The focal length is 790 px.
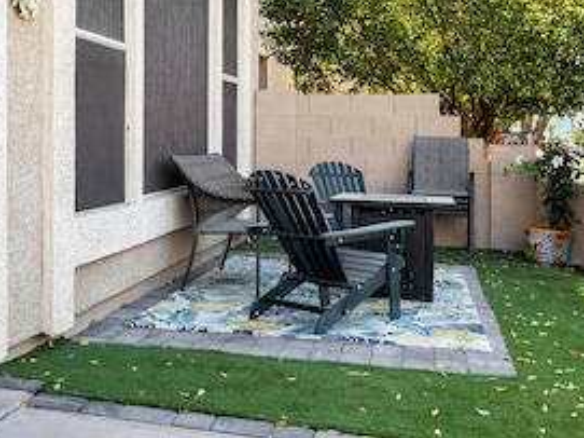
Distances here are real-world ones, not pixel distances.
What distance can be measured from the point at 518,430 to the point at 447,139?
548cm

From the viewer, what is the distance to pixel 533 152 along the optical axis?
8242 mm

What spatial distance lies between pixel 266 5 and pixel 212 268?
12.9 ft

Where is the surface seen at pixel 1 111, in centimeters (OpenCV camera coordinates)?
(-134, -50, 354)

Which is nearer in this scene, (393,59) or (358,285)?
(358,285)

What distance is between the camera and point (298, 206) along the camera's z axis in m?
4.70

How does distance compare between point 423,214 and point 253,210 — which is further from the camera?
point 253,210

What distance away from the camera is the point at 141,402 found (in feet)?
11.1

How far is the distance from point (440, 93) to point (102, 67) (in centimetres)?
542

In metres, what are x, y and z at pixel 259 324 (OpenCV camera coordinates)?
(-0.21, 0.63, 4.92)

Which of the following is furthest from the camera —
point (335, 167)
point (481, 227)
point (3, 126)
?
point (481, 227)

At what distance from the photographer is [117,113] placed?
16.8ft

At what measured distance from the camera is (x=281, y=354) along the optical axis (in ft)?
13.9

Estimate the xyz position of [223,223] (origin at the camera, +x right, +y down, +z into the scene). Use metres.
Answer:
(-0.56, 0.03, 6.38)

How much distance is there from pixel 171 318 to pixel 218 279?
145cm

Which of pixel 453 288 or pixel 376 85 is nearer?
pixel 453 288

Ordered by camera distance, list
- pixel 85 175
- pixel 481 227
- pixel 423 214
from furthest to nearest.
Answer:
pixel 481 227 > pixel 423 214 > pixel 85 175

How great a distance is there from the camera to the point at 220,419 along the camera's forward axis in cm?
325

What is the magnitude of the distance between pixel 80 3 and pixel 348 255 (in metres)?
2.37

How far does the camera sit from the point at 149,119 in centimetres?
574

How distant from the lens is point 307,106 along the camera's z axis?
352 inches

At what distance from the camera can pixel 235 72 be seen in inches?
331

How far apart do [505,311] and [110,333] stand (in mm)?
2647
